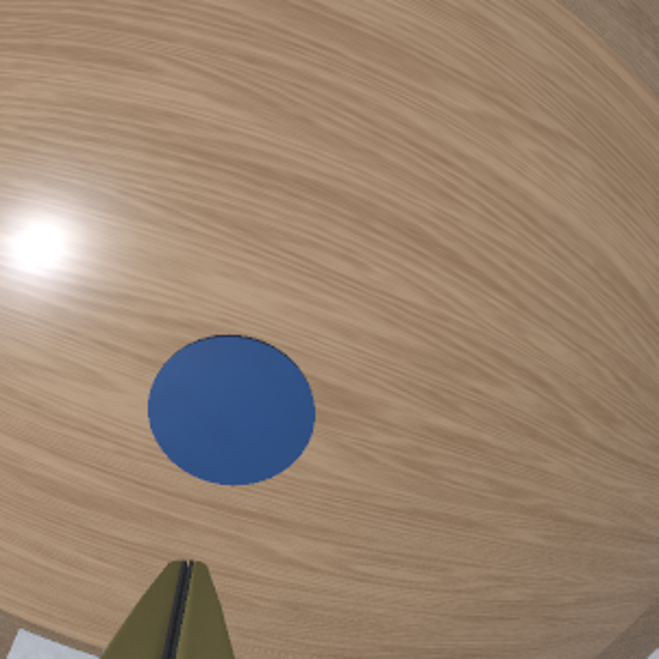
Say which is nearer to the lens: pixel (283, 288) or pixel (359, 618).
Pixel (283, 288) sits closer.
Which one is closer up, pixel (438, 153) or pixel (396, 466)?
I'd say pixel (438, 153).
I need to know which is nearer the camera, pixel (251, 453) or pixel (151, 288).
Pretty sure it's pixel (151, 288).
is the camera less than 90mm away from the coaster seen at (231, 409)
No
